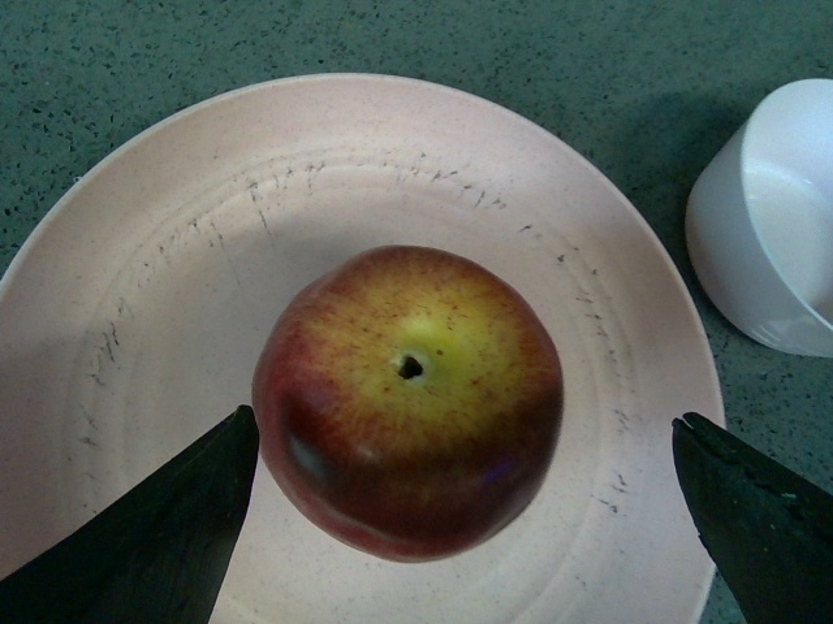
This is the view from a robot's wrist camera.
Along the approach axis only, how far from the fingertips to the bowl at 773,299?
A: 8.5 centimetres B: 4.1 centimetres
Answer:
A
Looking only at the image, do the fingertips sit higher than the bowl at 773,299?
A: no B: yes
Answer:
A
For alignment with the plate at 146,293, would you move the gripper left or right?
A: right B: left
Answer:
B
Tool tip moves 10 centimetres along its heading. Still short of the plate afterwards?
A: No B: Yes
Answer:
A
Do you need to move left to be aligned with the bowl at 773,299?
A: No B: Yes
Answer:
A
